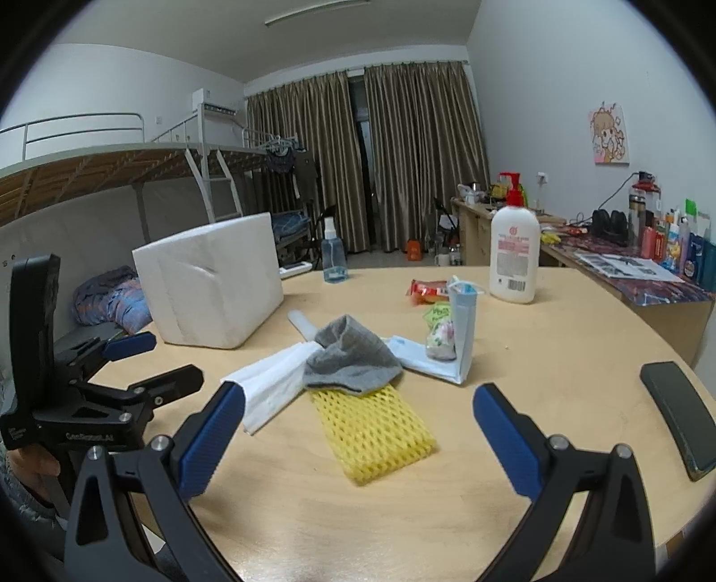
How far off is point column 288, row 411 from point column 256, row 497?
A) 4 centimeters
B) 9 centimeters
B) 9 centimeters
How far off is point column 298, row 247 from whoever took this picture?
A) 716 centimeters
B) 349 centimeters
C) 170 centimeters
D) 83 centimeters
B) 349 centimeters
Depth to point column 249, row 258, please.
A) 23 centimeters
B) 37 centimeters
B) 37 centimeters
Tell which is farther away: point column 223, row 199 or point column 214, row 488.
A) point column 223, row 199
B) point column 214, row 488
A) point column 223, row 199
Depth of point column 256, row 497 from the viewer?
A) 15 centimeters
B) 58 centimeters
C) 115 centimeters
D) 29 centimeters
A) 15 centimeters
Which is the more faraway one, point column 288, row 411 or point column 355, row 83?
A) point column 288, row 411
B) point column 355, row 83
B) point column 355, row 83
